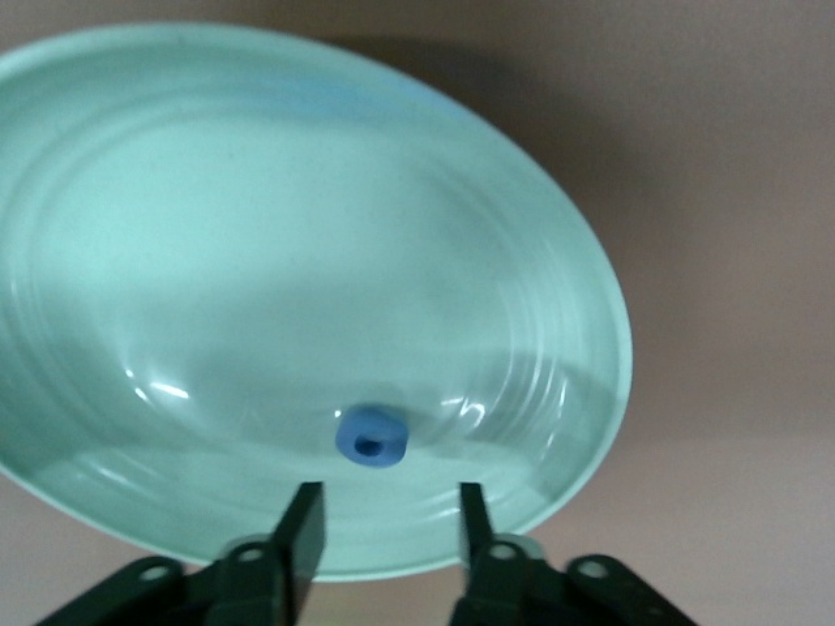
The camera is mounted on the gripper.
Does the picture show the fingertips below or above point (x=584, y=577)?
above
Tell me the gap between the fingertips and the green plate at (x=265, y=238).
0.094 meters
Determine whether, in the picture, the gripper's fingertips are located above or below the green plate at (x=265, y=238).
below
